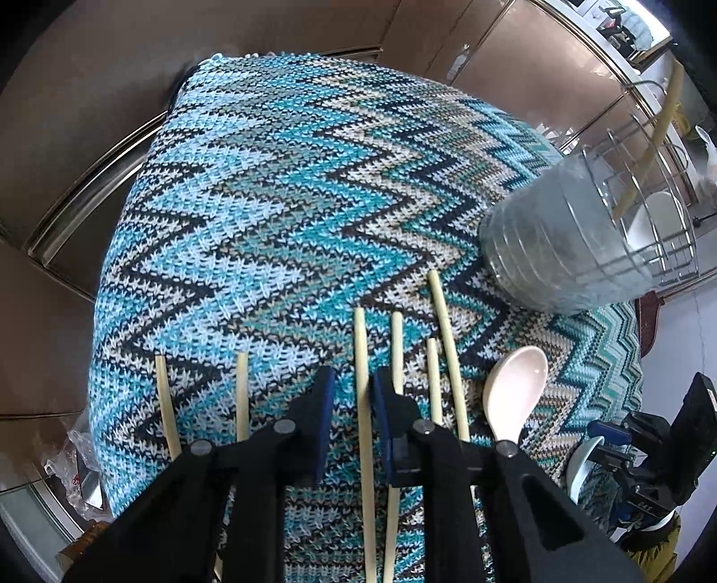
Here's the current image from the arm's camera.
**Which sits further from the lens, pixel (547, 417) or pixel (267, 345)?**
pixel (547, 417)

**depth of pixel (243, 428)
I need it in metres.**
about 0.102 metres

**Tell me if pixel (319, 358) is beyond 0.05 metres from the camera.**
yes

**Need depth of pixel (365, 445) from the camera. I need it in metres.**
about 0.115 metres

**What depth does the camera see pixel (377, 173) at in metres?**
about 0.160 metres

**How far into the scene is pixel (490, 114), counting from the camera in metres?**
about 0.230 metres

